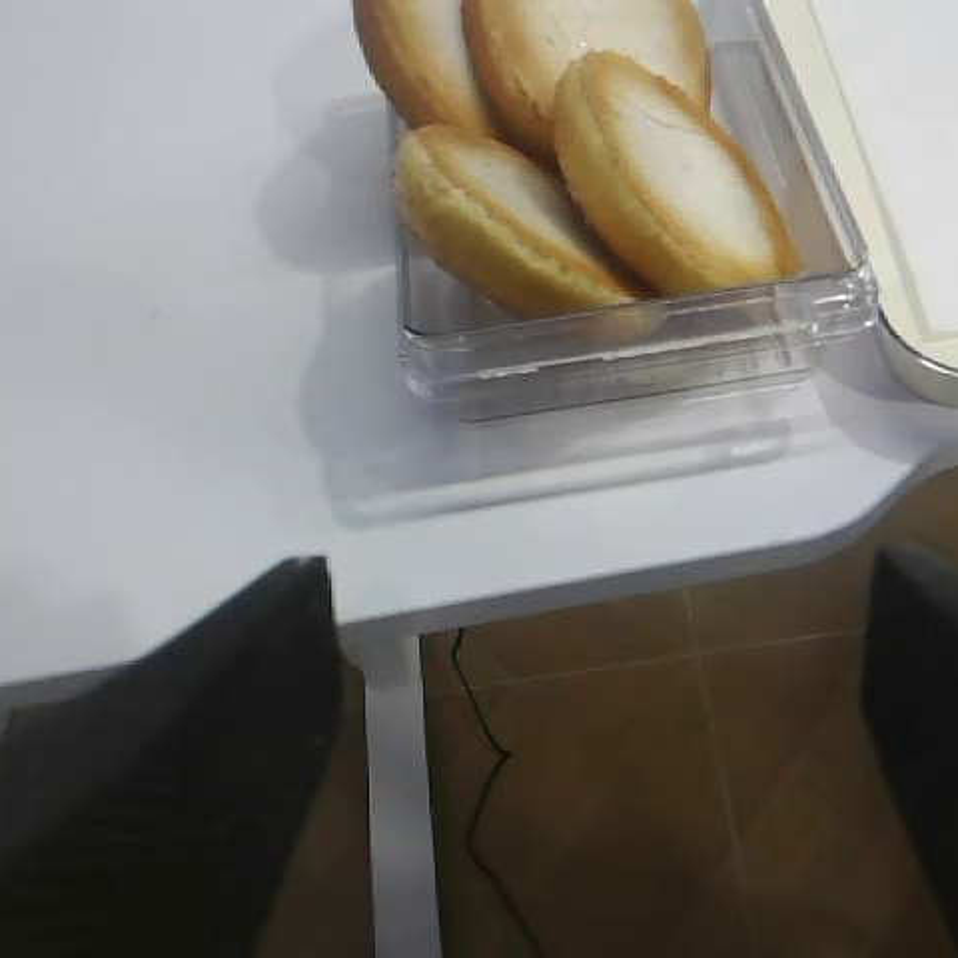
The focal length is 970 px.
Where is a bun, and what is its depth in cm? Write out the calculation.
Location: (597, 170)
Edges: (572, 64), (742, 286)
Span in pixels = sqrt((742 - 572)**2 + (286 - 64)**2) = 280 px
Physical span ~ 8.4 cm
Distance from the camera = focal length * physical span / span in pixels = 970 * 8.4 / 280 = 29.1 cm
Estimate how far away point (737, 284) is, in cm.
28.2
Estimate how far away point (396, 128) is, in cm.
37.1
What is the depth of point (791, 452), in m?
0.300
